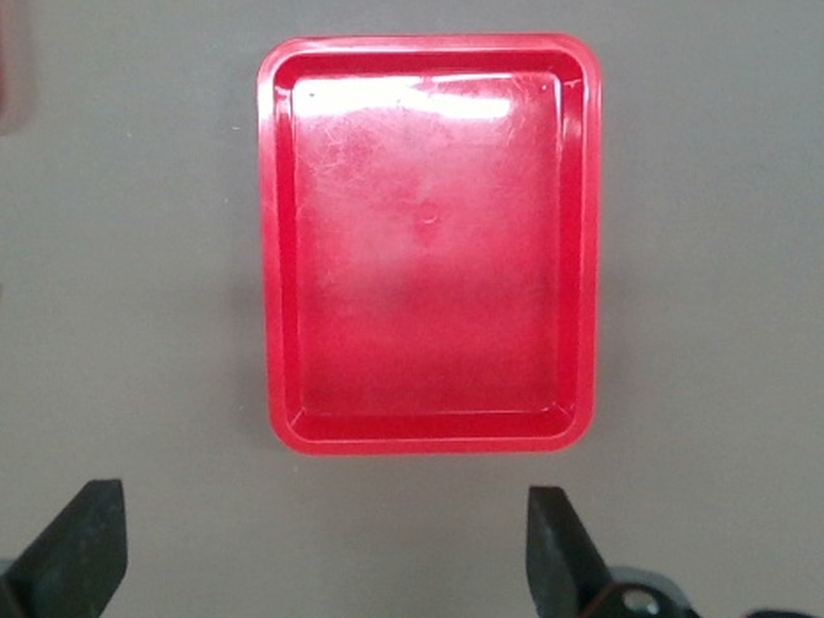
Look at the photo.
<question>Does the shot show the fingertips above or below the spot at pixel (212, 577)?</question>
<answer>In the shot, the fingertips are above the spot at pixel (212, 577).</answer>
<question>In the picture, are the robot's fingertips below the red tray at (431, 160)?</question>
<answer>Yes.</answer>
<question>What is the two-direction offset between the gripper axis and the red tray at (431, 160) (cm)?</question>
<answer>Move 5.8 cm right and 8.7 cm up.</answer>
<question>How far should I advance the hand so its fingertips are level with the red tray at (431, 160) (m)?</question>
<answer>It's 0.408 m.</answer>
